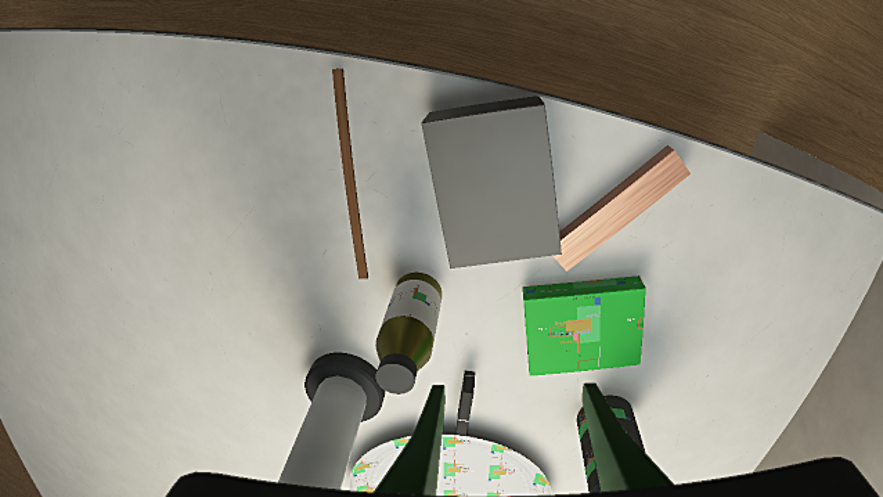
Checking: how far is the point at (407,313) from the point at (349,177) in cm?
approx. 13.1 cm

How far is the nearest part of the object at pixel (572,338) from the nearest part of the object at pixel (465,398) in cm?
approx. 5.7 cm

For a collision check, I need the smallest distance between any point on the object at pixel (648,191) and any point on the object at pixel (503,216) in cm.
approx. 0.4 cm

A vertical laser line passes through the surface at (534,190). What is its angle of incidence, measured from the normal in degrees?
approx. 0°

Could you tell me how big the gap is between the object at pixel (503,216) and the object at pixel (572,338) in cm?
approx. 5.3 cm

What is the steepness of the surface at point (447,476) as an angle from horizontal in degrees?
approx. 0°

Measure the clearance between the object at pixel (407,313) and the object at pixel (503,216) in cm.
approx. 4.2 cm

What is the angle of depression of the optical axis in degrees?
approx. 65°

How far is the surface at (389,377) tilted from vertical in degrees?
approx. 90°

